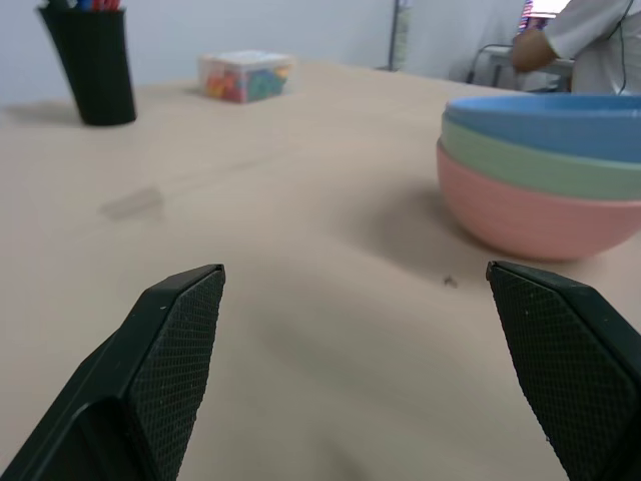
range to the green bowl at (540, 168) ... 201 mm
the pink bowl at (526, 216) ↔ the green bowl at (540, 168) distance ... 29 mm
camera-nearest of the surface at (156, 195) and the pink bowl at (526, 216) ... the pink bowl at (526, 216)
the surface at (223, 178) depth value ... 359 mm
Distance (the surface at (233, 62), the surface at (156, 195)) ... 323 mm
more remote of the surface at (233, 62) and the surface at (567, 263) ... the surface at (233, 62)
